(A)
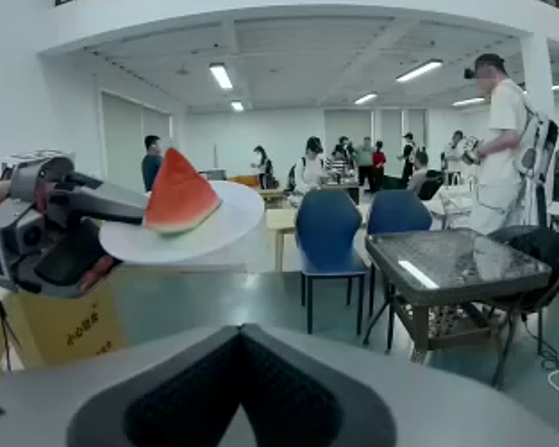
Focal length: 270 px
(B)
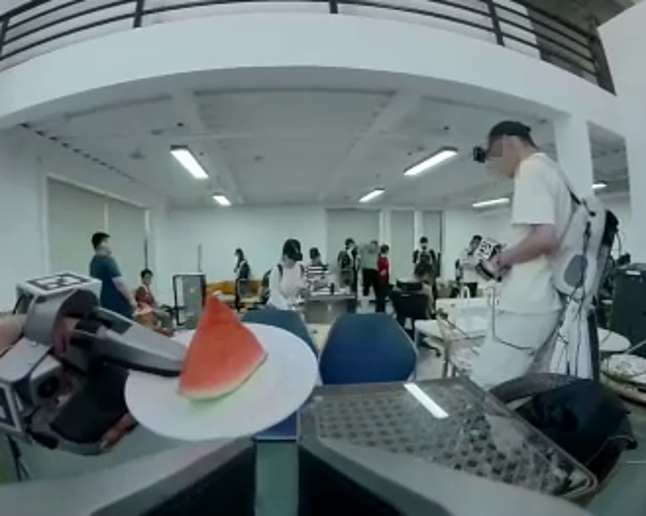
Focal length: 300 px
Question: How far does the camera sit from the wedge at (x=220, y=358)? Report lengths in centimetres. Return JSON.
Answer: {"answer_cm": 20}

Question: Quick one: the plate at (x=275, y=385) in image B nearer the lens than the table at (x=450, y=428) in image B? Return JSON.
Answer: {"answer": true}

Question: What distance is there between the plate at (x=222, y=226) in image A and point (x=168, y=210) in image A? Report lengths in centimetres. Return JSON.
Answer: {"answer_cm": 5}

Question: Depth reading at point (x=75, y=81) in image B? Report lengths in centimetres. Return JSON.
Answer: {"answer_cm": 168}

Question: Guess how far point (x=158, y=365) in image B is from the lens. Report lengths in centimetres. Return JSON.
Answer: {"answer_cm": 20}

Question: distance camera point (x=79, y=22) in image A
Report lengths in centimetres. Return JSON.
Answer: {"answer_cm": 184}

